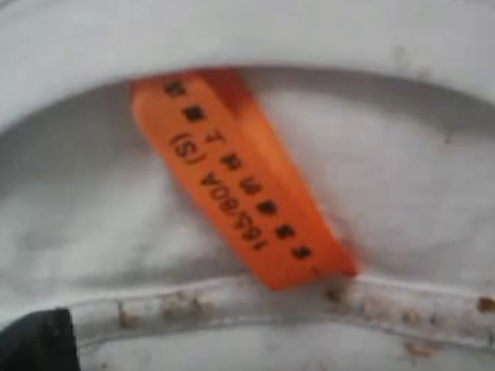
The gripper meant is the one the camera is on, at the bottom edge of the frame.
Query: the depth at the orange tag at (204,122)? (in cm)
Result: around 11.1 centimetres
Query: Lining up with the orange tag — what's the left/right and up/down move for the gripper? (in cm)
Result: left 2.3 centimetres, up 4.0 centimetres
